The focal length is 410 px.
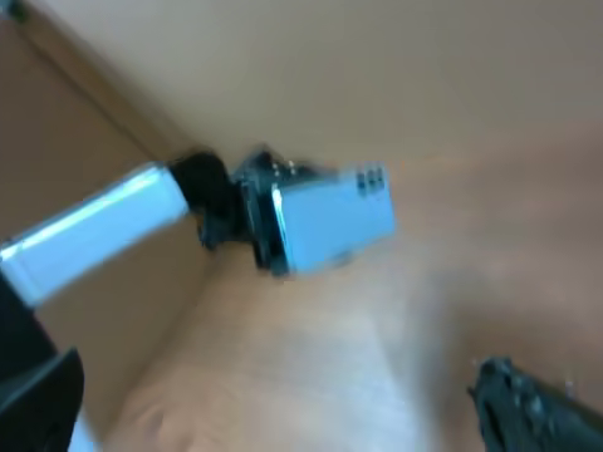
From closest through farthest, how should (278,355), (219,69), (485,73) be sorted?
(485,73)
(278,355)
(219,69)

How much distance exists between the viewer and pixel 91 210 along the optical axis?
1.244 feet

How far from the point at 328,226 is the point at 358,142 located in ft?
1.723

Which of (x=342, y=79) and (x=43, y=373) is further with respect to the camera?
(x=342, y=79)

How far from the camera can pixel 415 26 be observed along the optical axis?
605mm

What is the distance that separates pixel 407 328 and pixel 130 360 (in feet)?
2.279

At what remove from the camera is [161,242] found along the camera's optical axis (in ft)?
3.353

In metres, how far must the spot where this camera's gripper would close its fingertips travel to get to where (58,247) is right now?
0.341

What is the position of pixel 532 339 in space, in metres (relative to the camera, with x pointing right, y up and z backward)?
(0.249, -0.124, -0.454)

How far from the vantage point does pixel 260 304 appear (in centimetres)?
84.2

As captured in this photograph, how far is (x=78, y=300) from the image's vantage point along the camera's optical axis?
0.882 meters

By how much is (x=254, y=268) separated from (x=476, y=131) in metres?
0.549

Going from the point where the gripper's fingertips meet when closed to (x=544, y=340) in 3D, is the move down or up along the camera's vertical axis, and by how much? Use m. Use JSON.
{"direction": "down", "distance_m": 0.088}

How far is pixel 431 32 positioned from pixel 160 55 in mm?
581

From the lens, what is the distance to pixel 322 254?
0.348m

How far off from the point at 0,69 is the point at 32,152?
186 mm

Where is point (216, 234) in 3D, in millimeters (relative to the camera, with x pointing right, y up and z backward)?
(-101, -10, -479)

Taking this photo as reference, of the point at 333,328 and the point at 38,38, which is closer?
the point at 333,328

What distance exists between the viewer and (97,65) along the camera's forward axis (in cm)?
98.9

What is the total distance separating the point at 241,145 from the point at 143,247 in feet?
1.162

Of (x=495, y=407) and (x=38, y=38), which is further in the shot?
(x=38, y=38)

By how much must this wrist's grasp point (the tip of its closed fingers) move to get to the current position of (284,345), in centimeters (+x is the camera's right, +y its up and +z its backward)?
(-2.5, -17.3, -61.2)

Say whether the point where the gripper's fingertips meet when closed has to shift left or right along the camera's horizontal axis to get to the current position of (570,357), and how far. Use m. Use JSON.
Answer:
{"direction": "right", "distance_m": 0.274}

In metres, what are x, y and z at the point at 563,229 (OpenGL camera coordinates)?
(0.324, -0.004, -0.520)

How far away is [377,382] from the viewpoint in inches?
21.24

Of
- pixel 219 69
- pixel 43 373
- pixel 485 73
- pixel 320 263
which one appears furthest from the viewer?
pixel 219 69

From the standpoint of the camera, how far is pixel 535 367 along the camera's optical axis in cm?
43.3
